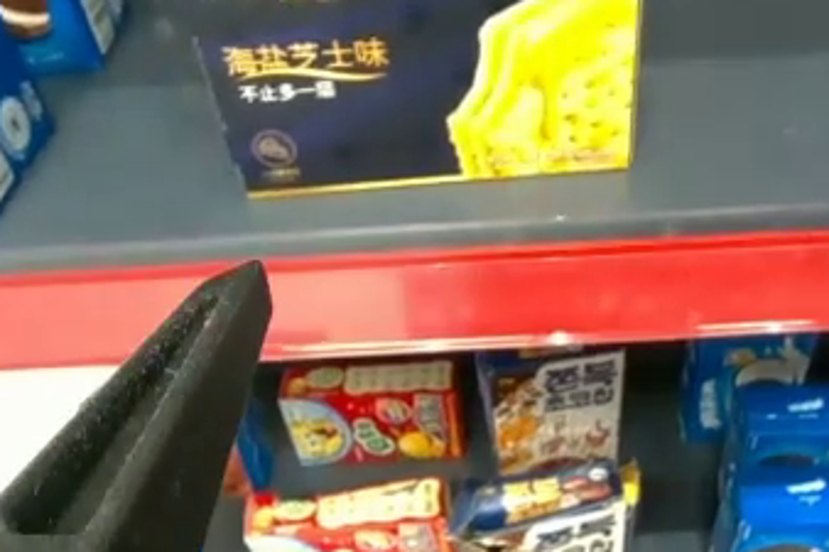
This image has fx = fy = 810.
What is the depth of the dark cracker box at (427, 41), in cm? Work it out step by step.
Actual size: about 15.5 cm
Edges: (194, 41), (638, 41)
Size in pixels = 638 - 194 = 444 px
Depth = focal length * actual size / size in pixels = 810 * 15.5 / 444 = 28.3 cm
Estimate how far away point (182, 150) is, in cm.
33.6
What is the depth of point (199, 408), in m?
0.099
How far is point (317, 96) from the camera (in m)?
0.292
